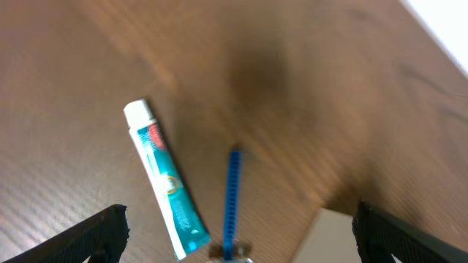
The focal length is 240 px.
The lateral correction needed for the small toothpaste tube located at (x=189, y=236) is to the left.
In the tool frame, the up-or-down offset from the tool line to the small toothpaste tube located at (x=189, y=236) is 11.2 centimeters down.
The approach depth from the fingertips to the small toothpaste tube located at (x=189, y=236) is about 8.5 centimeters.
